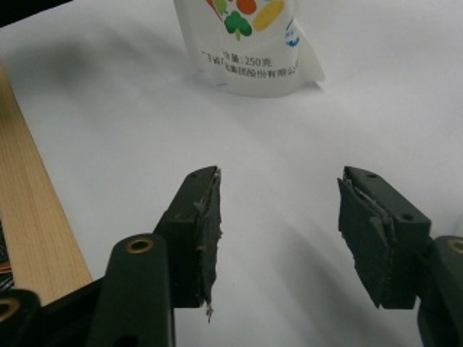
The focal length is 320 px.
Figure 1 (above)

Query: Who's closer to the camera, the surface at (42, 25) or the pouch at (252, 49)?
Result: the pouch at (252, 49)
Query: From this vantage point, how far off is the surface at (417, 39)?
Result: around 0.209 metres
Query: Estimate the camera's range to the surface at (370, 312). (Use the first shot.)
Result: around 0.115 metres
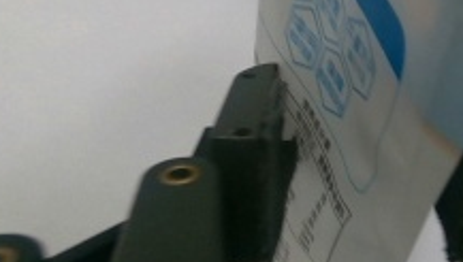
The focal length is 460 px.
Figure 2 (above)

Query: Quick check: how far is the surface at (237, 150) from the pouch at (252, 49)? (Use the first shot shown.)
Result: around 0.056 metres
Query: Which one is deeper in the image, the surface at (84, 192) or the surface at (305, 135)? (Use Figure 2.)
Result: the surface at (84, 192)
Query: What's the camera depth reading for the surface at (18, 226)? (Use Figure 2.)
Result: around 0.210 metres
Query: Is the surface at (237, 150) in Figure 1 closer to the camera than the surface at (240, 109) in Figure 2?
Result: no
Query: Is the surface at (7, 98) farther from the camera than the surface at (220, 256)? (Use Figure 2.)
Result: yes
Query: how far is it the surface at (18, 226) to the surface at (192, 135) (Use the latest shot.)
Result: around 0.082 metres
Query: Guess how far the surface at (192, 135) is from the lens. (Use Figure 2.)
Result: around 0.237 metres
